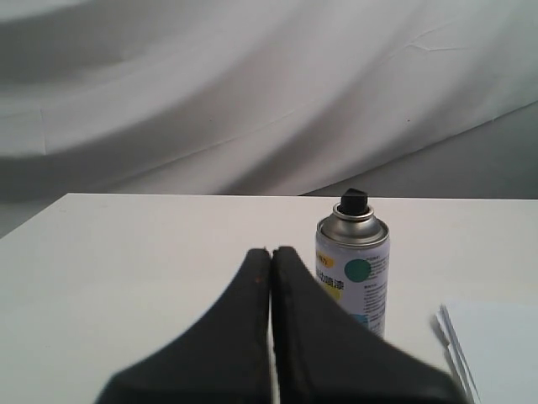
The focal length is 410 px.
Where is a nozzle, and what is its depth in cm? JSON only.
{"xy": [353, 201], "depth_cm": 30.9}
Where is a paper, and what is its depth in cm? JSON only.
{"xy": [496, 354], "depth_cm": 37.0}
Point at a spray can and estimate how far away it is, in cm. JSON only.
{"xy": [353, 269], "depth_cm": 29.3}
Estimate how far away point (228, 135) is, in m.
0.933
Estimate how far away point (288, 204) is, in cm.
68.8
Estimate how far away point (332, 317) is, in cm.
7.9
